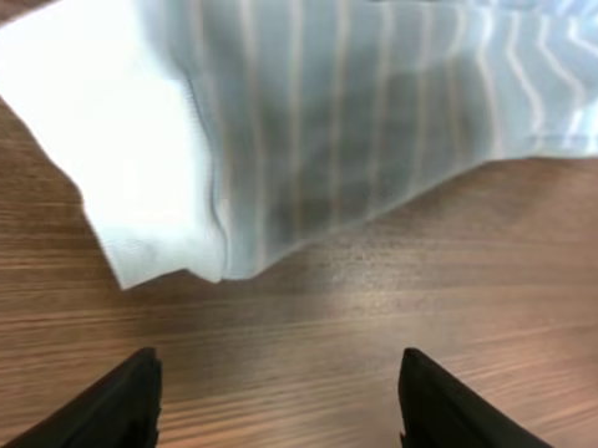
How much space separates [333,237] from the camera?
0.141 meters

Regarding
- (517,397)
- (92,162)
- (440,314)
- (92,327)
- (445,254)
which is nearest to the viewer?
(92,162)

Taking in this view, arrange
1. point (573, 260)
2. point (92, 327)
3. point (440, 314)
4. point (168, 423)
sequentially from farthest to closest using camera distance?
point (573, 260) → point (440, 314) → point (168, 423) → point (92, 327)

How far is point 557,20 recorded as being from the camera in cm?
13.9

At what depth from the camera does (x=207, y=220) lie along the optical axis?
115 mm

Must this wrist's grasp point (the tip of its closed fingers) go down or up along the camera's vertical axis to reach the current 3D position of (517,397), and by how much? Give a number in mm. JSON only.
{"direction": "down", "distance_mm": 92}

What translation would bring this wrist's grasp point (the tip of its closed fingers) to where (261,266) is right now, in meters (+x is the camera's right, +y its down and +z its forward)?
(-0.008, -0.020, 0.038)

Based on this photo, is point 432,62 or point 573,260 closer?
point 432,62

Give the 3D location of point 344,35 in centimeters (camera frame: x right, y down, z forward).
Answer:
(1.2, -5.0, 10.7)

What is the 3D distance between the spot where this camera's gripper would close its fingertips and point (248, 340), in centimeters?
5.5

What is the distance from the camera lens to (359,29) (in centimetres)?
10.8

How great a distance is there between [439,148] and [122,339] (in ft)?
0.399

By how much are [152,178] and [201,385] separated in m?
0.085

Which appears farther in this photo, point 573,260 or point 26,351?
point 573,260

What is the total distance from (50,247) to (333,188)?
0.270ft

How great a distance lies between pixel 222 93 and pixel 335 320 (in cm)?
10.1

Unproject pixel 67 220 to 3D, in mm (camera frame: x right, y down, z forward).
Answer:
(-58, -1, 99)

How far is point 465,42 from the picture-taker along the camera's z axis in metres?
0.127

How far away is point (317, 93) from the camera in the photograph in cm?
11.2

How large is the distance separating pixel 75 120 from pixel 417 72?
96 mm

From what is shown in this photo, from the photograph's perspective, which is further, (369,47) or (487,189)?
(487,189)

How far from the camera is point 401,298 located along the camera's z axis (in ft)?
0.576

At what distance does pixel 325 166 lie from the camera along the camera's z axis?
0.126 m

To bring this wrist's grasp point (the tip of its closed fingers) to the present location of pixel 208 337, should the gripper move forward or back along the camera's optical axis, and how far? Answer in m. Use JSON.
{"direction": "forward", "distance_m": 0.043}

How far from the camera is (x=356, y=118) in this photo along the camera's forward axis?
0.122 metres

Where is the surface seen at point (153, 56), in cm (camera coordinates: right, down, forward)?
(-3.3, -3.8, 8.9)

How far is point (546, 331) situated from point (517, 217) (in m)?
0.119
